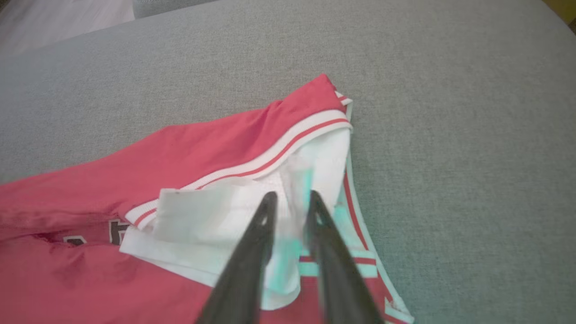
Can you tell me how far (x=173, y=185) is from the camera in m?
0.146

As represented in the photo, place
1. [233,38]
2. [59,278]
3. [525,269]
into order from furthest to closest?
1. [233,38]
2. [59,278]
3. [525,269]

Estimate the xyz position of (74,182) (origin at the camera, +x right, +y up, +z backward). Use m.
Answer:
(-0.164, -0.002, -0.163)

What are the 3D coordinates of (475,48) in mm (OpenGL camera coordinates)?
(167, 119, -190)

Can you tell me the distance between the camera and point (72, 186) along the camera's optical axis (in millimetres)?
161

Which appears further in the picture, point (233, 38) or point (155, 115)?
point (233, 38)

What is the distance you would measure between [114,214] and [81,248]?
4.6 centimetres

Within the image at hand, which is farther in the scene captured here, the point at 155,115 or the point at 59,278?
the point at 155,115

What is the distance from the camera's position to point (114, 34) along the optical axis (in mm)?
279

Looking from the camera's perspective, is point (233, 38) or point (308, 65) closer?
point (308, 65)

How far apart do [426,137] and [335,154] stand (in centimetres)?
8.6

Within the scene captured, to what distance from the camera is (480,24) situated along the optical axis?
7.95 inches

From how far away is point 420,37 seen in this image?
0.657 feet

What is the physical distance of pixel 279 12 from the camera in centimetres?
24.2

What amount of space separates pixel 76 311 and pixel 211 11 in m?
0.321

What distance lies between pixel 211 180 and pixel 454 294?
0.164 m

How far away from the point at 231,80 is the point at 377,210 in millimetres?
173

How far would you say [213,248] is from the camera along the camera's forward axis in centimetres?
13.2

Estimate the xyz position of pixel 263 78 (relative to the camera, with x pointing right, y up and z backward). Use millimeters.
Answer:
(-23, 94, -205)

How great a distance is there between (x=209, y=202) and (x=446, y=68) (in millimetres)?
218

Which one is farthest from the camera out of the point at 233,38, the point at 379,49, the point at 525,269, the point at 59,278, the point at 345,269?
the point at 233,38

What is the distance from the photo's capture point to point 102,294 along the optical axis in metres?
0.143

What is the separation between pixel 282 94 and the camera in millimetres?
195
